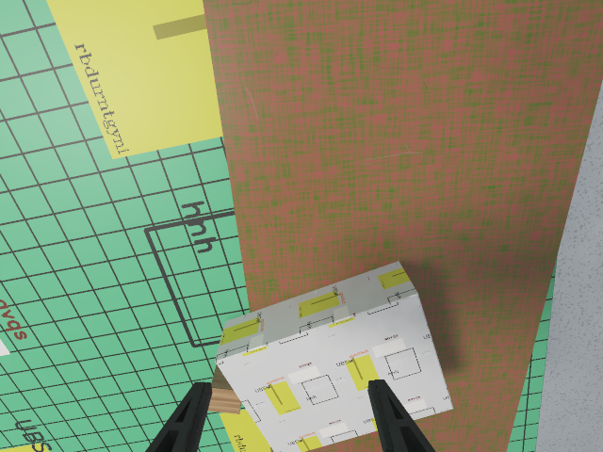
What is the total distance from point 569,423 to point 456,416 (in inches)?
54.37

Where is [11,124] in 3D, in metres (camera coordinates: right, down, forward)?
(-0.170, -0.059, 0.201)

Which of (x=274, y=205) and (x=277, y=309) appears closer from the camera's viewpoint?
(x=274, y=205)

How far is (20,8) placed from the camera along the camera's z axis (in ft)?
0.585

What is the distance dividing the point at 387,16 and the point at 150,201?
17.7cm

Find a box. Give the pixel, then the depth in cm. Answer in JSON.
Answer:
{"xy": [333, 360], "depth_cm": 22.2}

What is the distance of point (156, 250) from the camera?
0.772ft

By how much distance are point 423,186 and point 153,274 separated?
0.194 meters

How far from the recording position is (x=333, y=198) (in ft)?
0.729

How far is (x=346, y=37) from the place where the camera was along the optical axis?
0.186m

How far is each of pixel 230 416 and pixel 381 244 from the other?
0.671 feet

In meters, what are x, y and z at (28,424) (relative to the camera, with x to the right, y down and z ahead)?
(-0.237, 0.172, 0.297)

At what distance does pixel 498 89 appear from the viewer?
0.199 m

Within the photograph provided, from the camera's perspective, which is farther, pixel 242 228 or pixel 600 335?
pixel 600 335

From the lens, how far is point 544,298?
0.258 meters

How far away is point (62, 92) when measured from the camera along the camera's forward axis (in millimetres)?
195

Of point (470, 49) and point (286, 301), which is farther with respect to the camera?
point (286, 301)

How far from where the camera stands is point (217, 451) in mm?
318

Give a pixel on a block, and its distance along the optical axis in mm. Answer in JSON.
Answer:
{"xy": [223, 395], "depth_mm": 256}
